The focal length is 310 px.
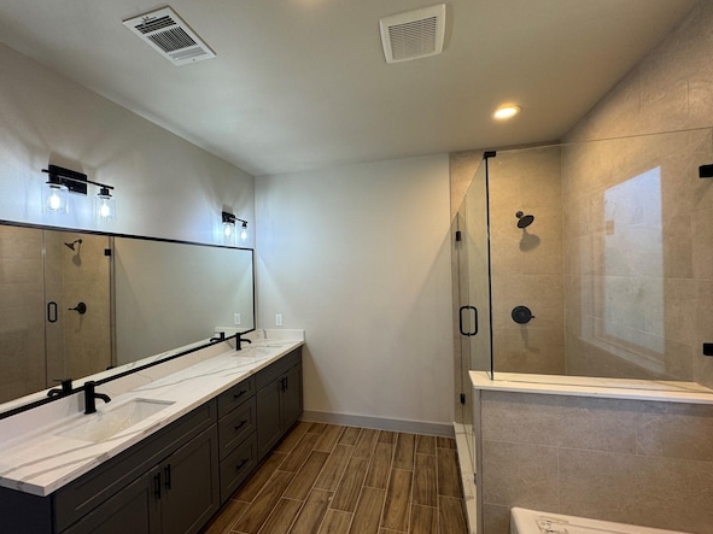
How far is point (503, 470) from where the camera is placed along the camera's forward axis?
1.54m

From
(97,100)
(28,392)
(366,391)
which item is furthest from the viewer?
(366,391)

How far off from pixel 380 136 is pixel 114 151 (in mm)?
1895

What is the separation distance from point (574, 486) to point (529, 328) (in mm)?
1399

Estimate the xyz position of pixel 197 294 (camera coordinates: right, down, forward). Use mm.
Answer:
(-1398, 245, 2644)

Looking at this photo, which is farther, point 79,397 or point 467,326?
point 467,326

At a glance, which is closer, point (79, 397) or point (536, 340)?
point (79, 397)

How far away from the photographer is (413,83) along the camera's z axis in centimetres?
187

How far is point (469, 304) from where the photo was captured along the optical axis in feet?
9.01

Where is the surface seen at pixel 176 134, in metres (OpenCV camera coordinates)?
(-1.42, -1.05, 2.41)

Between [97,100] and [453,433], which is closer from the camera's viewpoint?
[97,100]

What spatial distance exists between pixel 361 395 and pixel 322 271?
135 cm

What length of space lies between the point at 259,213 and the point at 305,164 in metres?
0.78

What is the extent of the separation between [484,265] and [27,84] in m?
2.84

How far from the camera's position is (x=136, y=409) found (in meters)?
1.76

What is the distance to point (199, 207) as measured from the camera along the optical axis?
2662mm

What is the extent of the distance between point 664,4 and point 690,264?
3.80 ft

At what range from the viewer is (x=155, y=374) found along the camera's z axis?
6.85 feet

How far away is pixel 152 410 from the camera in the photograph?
175 centimetres

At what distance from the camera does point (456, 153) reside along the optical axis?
3002 mm

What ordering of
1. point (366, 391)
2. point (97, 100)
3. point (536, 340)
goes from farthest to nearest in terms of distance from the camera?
point (366, 391), point (536, 340), point (97, 100)

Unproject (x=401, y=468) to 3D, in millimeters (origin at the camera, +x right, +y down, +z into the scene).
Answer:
(358, 1636, 2482)

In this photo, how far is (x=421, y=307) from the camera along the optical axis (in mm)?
3054
